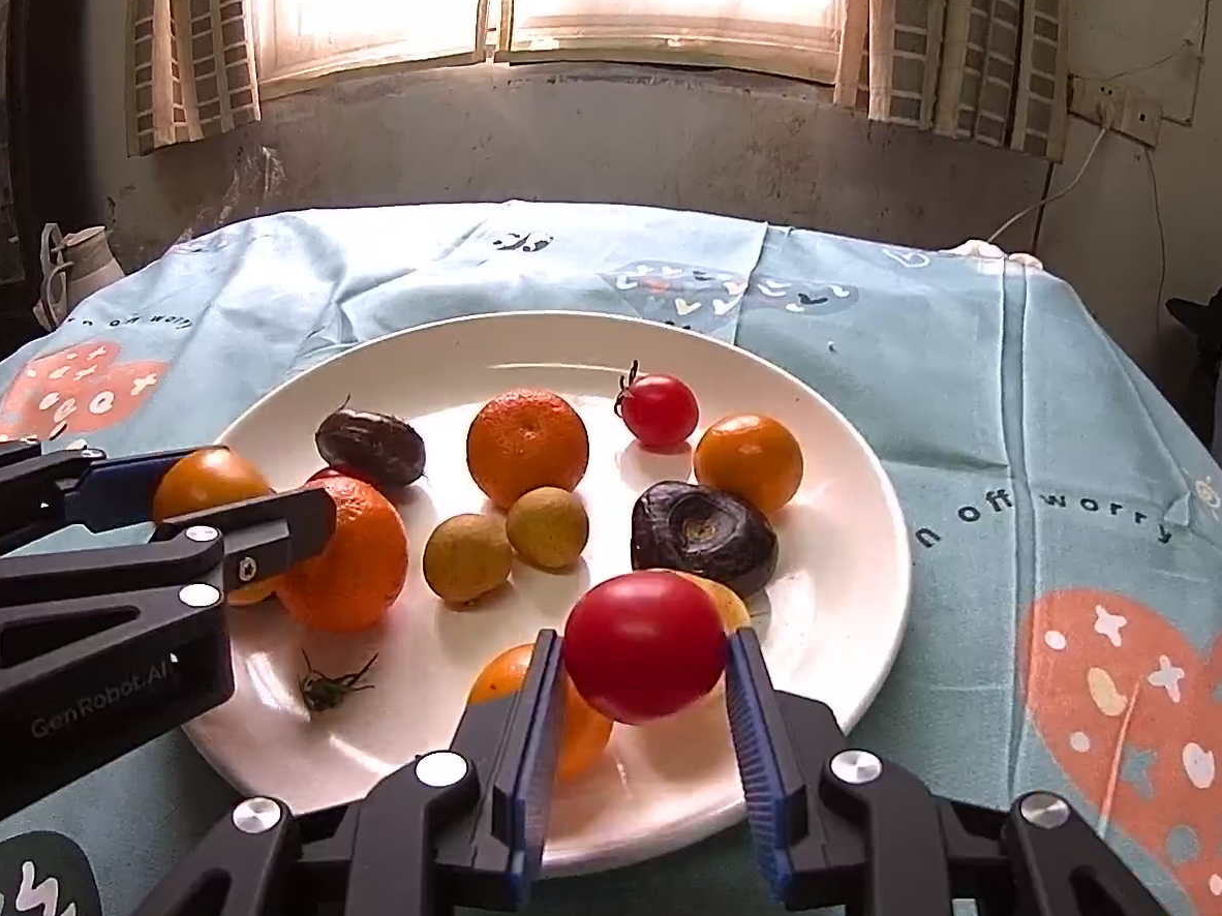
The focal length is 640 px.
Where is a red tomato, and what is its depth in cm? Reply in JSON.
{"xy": [645, 645], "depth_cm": 11.0}
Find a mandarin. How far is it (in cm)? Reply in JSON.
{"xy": [527, 447], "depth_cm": 21.7}
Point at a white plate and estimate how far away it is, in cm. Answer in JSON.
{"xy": [855, 475], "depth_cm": 22.3}
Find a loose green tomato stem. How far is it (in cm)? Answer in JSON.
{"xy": [334, 688], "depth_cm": 16.3}
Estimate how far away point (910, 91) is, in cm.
62.7
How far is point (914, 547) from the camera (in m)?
0.22
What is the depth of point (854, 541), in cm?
20.7
